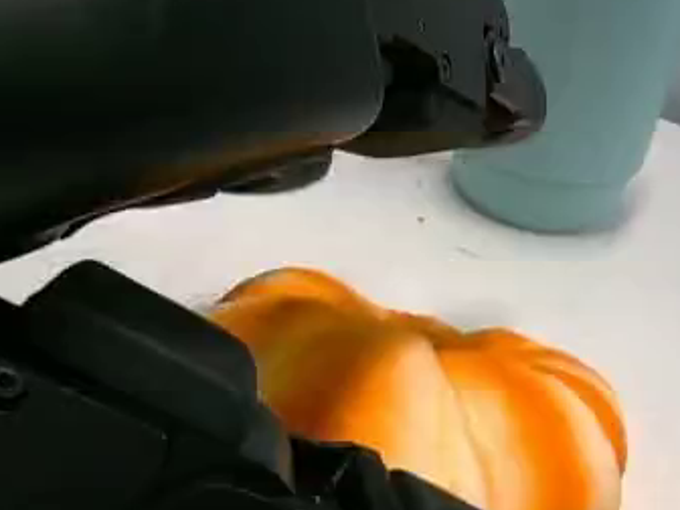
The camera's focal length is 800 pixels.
What's the z-distance of the spot at (x=513, y=432) from the camera? Tell me briefly.
Roughly 0.133 metres.
Estimate the camera's range to the spot at (x=559, y=280). Tell me briefly.
Somewhere near 0.267 metres.
How far into the scene is the spot at (x=662, y=300), counting from the camera? Answer in a sentence.
It's 0.262 metres away.
What is the depth value of the spot at (x=369, y=175)? Tell me briefly.
Around 0.321 metres.
Could you estimate how far the spot at (x=648, y=168) is from the camera? Answer in a sentence.
It's about 0.351 metres away.
Can you tell how far the spot at (x=549, y=177) is from the camera? Tell me briefly.
Approximately 0.276 metres.
